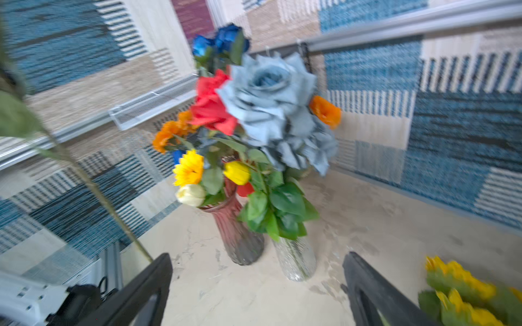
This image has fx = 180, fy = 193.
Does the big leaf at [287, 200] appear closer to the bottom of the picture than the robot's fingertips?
no
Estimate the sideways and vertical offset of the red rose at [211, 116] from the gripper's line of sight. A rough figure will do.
left 5 cm, up 4 cm
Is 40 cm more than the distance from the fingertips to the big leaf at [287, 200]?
yes
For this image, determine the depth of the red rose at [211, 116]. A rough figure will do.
20 cm
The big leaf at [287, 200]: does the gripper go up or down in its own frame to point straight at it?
down
